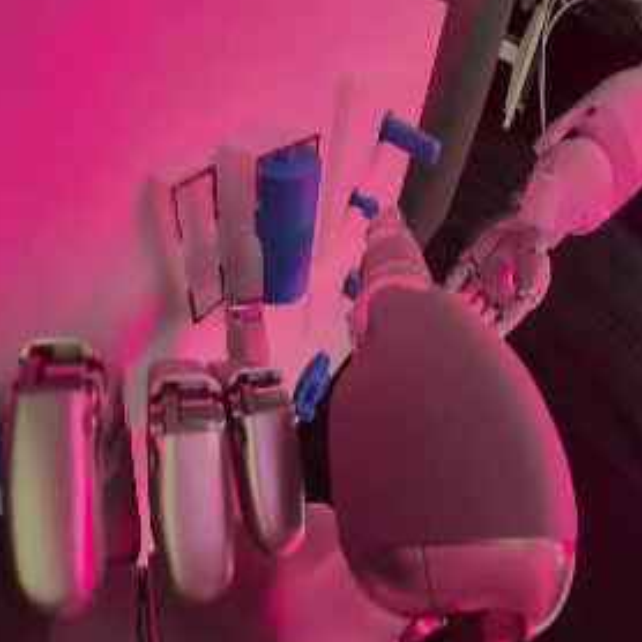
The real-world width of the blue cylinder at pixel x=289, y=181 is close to 0.025 m.
